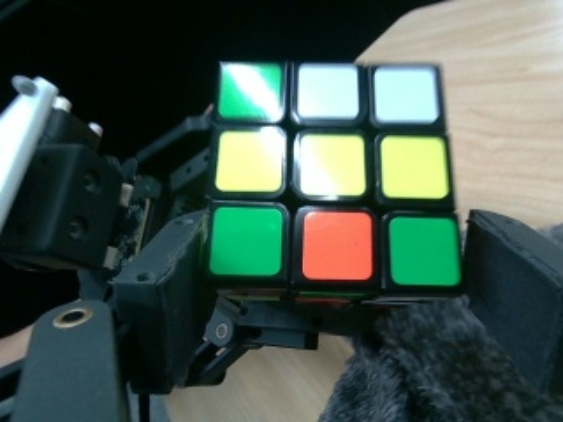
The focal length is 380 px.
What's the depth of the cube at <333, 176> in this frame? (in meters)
It's roughly 0.085 meters from the lens.
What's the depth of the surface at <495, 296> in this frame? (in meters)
It's roughly 0.079 meters from the lens.
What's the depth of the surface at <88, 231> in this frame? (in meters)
It's roughly 0.142 meters from the lens.
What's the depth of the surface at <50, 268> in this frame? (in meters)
It's roughly 0.147 meters from the lens.
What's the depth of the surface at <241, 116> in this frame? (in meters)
It's roughly 0.093 meters from the lens.
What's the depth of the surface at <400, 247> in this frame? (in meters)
It's roughly 0.081 meters from the lens.
